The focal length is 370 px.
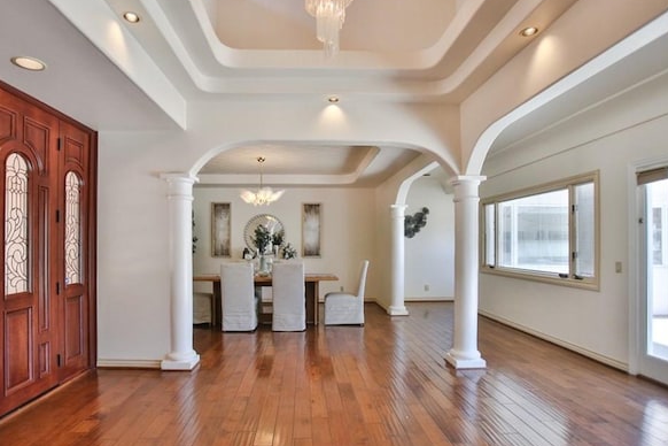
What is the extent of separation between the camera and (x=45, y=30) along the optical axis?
1904 mm

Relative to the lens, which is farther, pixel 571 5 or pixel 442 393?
pixel 442 393

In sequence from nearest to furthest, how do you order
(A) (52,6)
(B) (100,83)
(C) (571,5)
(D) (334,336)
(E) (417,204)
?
(A) (52,6), (C) (571,5), (B) (100,83), (D) (334,336), (E) (417,204)

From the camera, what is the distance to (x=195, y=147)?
366 cm

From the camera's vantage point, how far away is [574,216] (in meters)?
4.38

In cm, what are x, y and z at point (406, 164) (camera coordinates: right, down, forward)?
(113, -90, 579)

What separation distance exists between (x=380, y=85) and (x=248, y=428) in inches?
117

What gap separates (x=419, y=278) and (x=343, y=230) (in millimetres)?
1901

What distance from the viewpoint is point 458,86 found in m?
3.30

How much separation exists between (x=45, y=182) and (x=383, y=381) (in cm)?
336

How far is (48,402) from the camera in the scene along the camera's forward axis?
286cm

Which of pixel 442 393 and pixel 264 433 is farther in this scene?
pixel 442 393

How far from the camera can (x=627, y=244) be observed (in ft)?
11.9

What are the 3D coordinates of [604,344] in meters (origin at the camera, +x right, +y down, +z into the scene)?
(2.79, 1.25, 3.85)

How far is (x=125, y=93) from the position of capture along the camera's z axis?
2.76m

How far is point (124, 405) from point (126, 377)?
0.66 metres

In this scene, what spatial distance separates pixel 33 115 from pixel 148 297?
1830 mm

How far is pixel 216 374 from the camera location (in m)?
3.56

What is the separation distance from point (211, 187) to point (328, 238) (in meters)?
2.67

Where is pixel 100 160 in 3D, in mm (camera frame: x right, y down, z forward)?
(-2337, -625, 3703)

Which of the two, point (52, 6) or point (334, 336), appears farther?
point (334, 336)

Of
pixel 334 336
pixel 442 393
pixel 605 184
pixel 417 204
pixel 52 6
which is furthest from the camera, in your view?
pixel 417 204

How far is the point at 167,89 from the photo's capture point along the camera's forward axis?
314 centimetres
